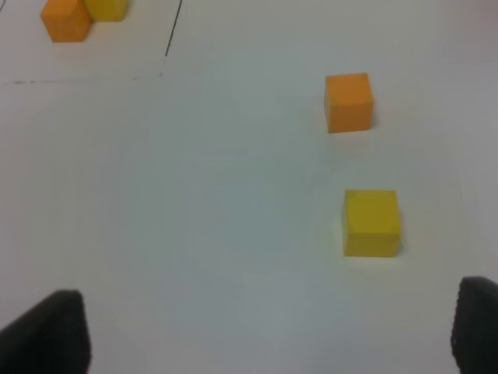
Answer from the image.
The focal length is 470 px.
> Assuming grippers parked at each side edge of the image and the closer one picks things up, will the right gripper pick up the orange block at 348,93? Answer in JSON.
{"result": "yes"}
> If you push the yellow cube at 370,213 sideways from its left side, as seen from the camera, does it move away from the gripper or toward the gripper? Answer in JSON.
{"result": "away from the gripper"}
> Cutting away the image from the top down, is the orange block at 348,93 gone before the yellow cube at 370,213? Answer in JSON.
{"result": "yes"}
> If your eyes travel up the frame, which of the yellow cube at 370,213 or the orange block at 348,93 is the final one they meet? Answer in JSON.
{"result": "the orange block"}
